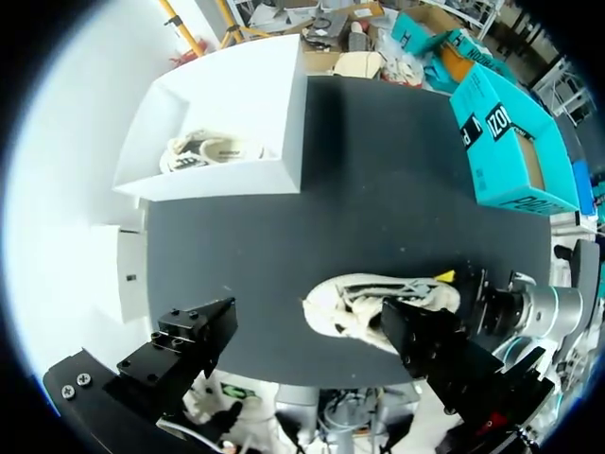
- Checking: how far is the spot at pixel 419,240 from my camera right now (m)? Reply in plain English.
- Roughly 0.321 m from the viewpoint.
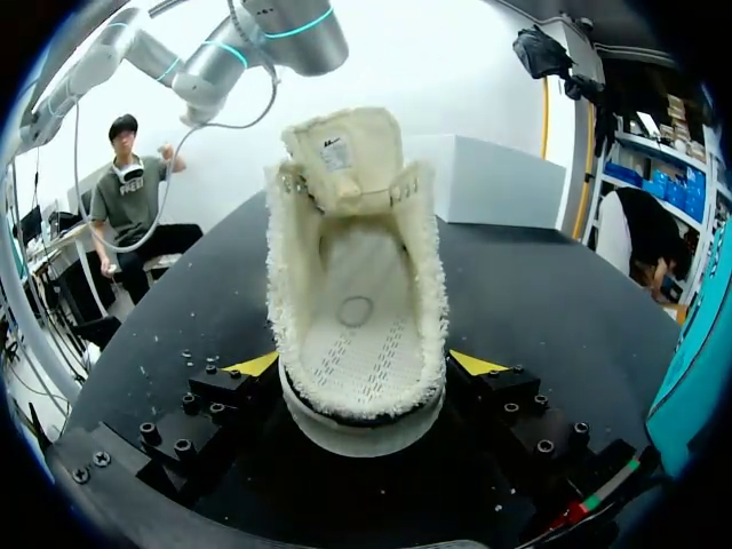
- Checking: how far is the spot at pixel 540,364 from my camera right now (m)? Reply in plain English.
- Roughly 0.119 m from the viewpoint.
